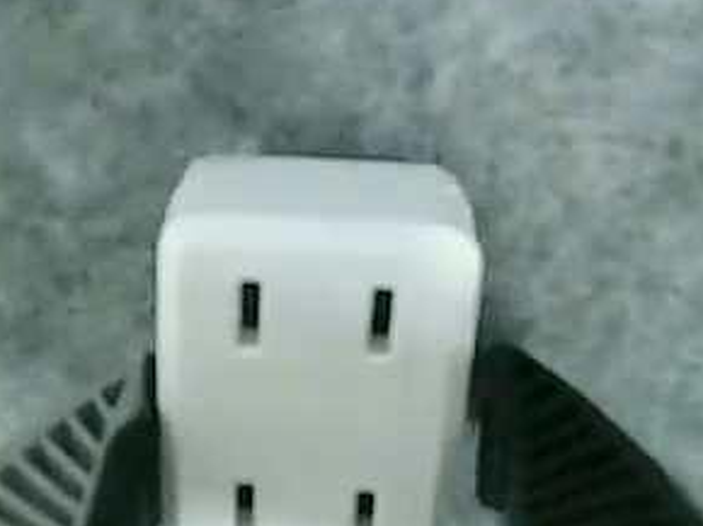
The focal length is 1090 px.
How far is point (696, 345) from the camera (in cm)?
12.2
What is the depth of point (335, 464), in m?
0.108
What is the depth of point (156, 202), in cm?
12.0
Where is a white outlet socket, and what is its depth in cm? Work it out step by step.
Location: (318, 263)
Endpoints: (158, 405), (463, 415)
Apparent span = sqrt((463 - 158)^2 + (415 - 405)^2) = 305 px
Actual span ≈ 3.0 cm
Distance from the camera = focal length * actual span / apparent span = 1090 * 3.0 / 305 = 10.7 cm
